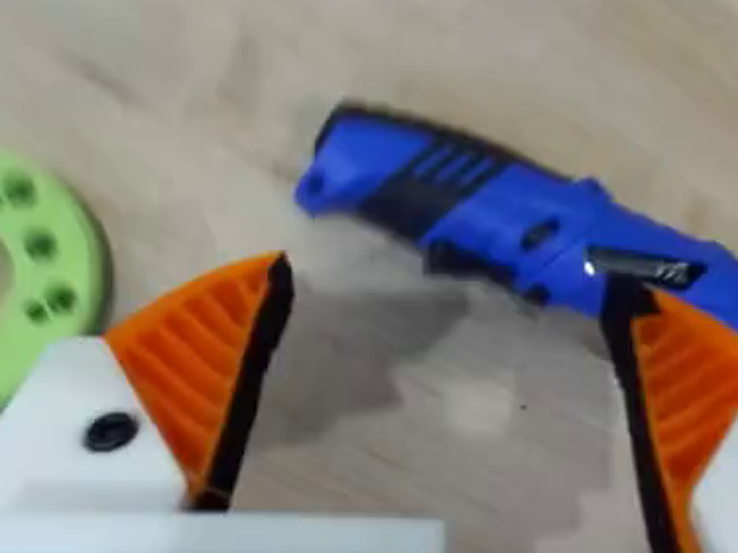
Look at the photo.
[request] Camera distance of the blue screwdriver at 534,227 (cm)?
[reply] 25.9
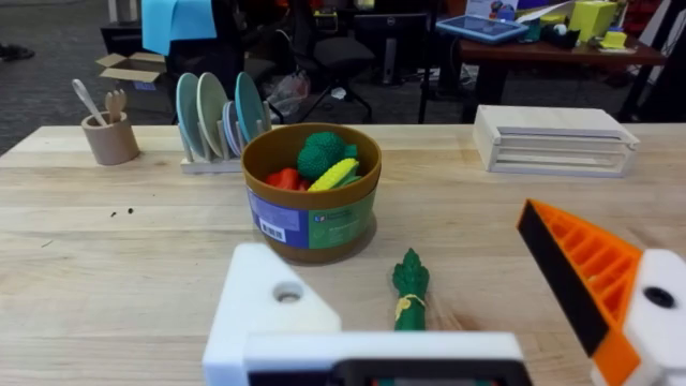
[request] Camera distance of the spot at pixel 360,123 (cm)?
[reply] 268.6
